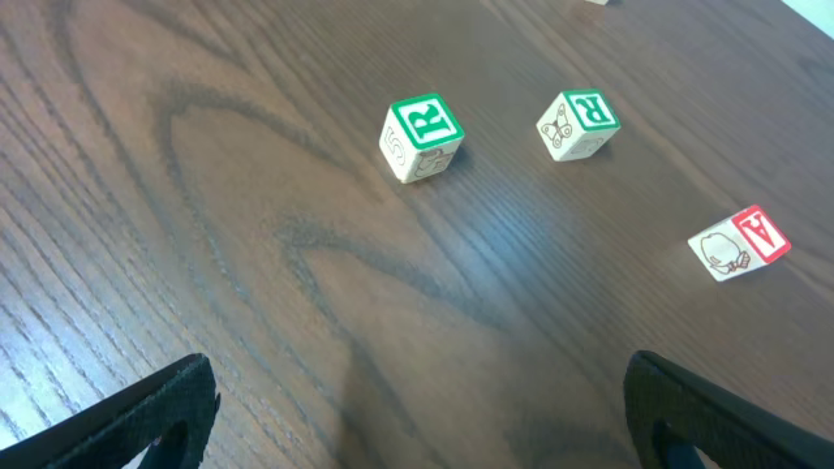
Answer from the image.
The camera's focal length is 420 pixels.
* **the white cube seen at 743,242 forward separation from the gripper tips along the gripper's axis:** 0.137 metres.
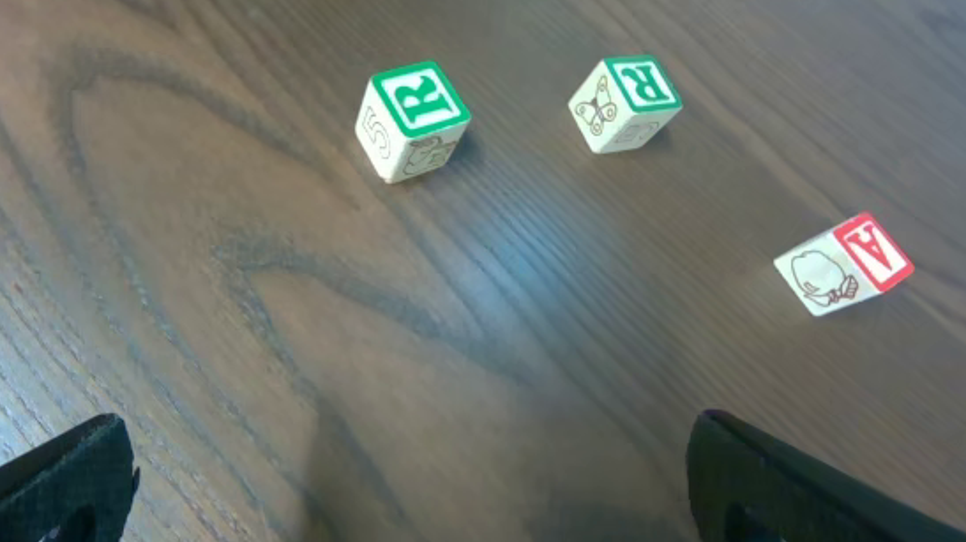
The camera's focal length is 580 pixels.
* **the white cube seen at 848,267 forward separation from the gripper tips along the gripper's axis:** 0.136 metres.
